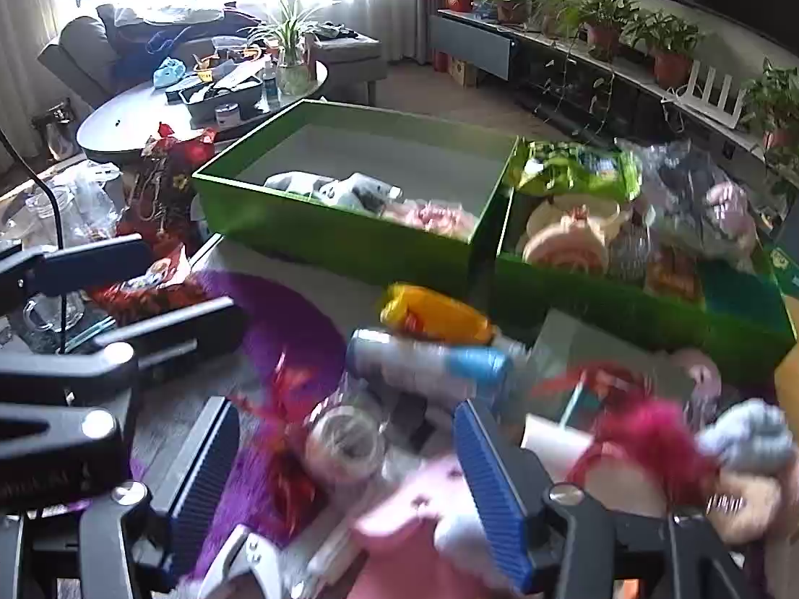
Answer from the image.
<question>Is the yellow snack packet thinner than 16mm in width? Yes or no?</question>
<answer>no</answer>
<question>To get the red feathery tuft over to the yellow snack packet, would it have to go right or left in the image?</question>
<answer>left</answer>
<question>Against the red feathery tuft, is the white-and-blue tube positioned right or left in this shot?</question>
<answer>left</answer>
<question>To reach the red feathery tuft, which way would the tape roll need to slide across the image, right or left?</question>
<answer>right</answer>
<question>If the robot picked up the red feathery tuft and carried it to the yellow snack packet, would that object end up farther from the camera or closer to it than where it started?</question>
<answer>farther</answer>
